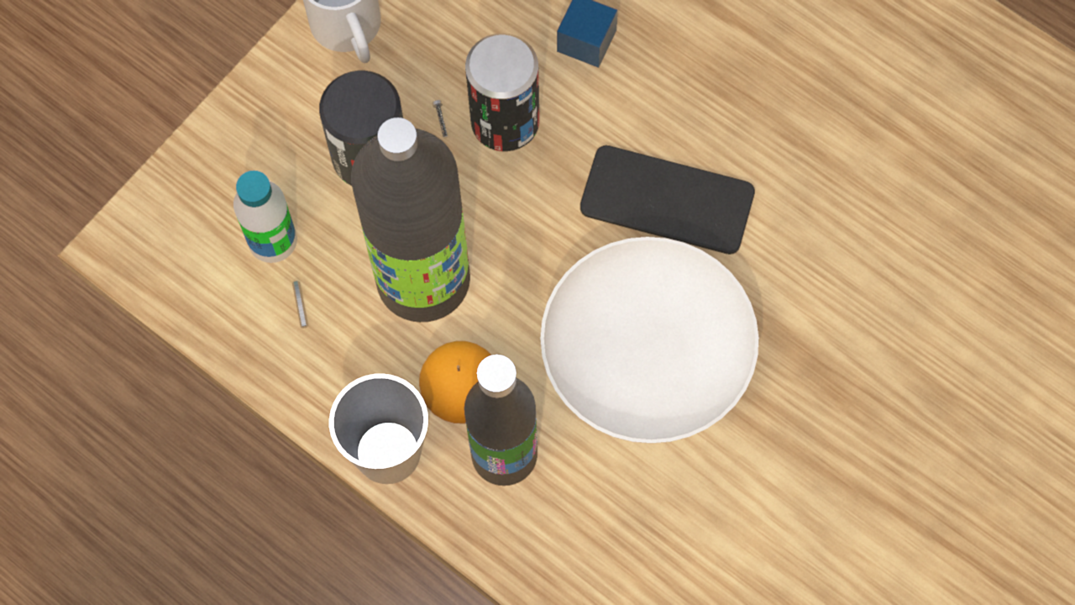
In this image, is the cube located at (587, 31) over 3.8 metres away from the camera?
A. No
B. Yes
A
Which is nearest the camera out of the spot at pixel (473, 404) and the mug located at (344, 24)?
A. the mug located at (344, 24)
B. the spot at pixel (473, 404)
B
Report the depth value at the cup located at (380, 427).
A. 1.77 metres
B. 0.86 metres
A
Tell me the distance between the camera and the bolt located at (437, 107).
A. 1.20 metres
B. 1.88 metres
B
